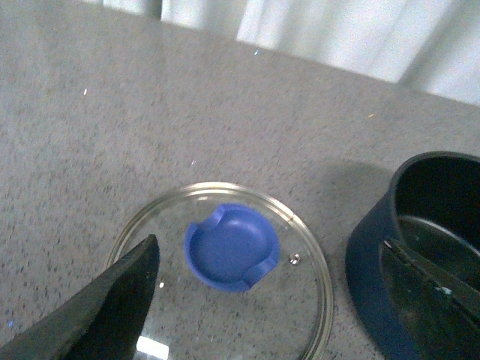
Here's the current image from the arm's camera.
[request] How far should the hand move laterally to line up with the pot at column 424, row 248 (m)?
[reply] 0.165 meters right.
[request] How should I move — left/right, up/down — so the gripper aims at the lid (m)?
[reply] 0.018 meters left, then 0.110 meters down.
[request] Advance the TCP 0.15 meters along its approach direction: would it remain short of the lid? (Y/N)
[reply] N.
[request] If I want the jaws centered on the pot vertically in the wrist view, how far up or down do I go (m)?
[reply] 0.122 meters down.
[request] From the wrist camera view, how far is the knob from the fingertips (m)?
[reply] 0.090 meters.
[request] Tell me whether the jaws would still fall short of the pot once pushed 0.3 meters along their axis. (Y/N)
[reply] N.
